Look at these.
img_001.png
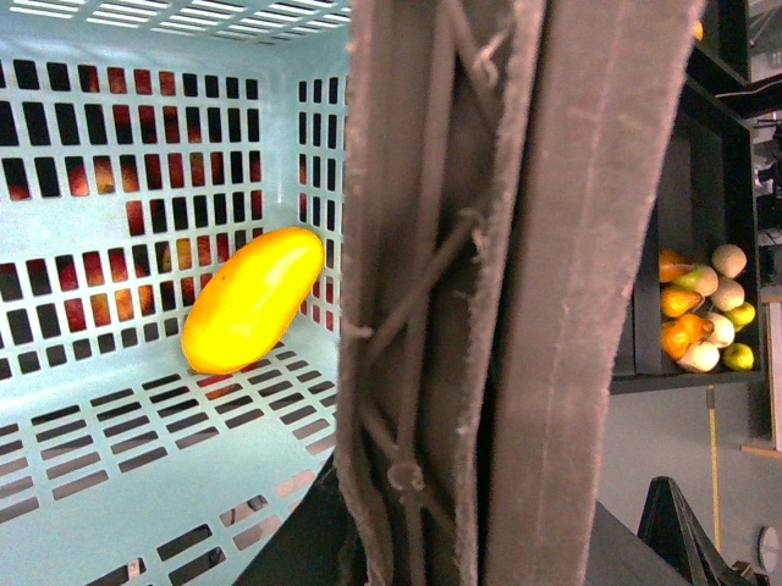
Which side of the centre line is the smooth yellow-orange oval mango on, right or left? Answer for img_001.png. left
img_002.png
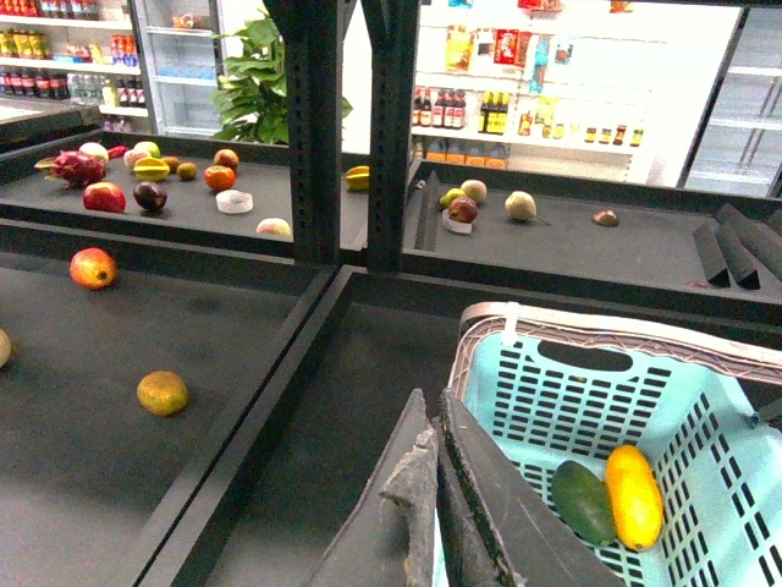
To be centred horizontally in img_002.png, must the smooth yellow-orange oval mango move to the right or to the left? left
